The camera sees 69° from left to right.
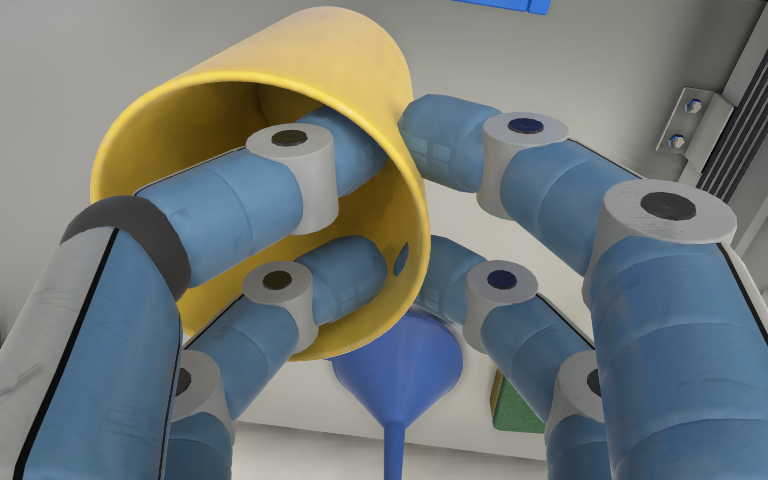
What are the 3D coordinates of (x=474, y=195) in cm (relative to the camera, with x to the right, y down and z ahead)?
(6.5, -3.2, 39.9)

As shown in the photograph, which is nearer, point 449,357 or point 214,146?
point 214,146

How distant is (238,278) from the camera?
0.518 ft

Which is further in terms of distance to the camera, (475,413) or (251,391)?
(475,413)

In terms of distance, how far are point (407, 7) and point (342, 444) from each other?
0.432 metres

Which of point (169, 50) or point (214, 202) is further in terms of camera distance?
point (169, 50)

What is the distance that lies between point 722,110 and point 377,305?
0.298 metres

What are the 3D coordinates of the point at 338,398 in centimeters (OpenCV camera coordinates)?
(-4.3, 15.0, 53.0)

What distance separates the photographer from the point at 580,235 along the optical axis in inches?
3.36

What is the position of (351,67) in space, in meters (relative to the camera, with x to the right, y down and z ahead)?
(-0.007, -0.039, 0.126)

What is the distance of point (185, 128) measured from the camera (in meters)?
0.152

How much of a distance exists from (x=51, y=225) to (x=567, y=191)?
447 mm

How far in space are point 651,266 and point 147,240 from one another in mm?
67

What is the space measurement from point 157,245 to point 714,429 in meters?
0.070

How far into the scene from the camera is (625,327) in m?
0.064

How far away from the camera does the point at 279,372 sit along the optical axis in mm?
514

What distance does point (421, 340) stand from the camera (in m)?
0.456

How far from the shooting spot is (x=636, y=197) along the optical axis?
3.21 inches

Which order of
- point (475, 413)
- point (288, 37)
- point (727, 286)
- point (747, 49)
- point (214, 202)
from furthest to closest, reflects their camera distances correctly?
point (475, 413), point (747, 49), point (288, 37), point (214, 202), point (727, 286)

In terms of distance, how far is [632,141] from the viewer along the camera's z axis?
0.371 meters

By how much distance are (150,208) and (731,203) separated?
333 mm

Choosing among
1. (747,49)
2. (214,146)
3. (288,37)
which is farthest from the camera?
(747,49)

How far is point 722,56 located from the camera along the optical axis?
337 mm
